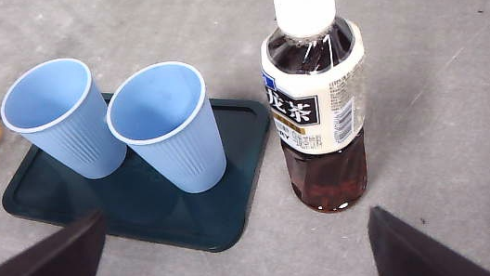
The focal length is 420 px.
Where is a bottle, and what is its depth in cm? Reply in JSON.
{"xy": [313, 55], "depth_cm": 22.6}
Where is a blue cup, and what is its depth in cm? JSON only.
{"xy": [55, 106], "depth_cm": 40.5}
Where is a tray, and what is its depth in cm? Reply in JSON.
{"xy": [143, 206], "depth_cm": 40.0}
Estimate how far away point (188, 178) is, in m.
0.366
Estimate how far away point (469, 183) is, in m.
0.344
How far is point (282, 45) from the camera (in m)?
0.234
